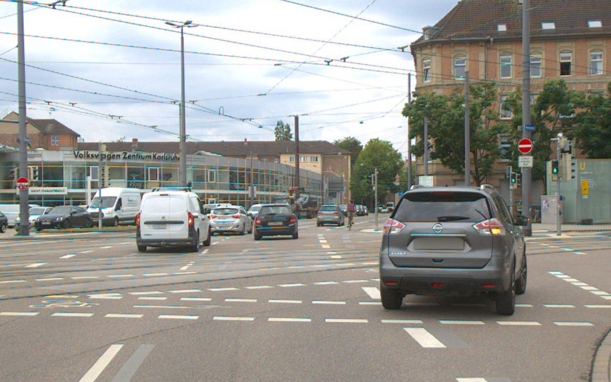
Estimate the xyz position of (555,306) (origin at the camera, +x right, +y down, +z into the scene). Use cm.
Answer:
(364, 161, 1264)

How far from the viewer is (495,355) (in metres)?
8.66

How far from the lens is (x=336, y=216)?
6195 cm

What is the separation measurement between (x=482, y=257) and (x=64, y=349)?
17.1 feet

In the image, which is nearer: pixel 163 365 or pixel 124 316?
pixel 163 365

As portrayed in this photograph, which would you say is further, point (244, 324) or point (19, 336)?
point (244, 324)

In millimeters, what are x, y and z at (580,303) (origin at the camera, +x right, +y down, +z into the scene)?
(4158, 1615, 13124)

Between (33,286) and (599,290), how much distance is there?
31.2 feet

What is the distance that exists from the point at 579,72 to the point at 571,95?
7236mm

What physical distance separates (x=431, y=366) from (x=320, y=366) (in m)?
1.05

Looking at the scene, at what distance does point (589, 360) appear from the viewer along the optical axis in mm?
8494

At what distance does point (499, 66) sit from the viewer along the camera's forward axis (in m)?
78.5

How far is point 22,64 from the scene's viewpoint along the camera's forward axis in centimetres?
4232

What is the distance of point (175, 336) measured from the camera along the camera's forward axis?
9562 mm

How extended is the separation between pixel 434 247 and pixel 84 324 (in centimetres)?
437

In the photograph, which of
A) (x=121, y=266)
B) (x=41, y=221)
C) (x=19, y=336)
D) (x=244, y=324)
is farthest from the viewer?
(x=41, y=221)

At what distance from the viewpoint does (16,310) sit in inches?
444

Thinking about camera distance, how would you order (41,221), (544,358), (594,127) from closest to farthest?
(544,358) → (41,221) → (594,127)

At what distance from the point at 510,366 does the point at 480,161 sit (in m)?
63.8

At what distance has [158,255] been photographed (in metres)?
24.0

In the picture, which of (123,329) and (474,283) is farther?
(474,283)

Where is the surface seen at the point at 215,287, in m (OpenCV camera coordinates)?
(-1.50, 1.53, 14.36)

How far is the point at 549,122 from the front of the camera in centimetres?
7350
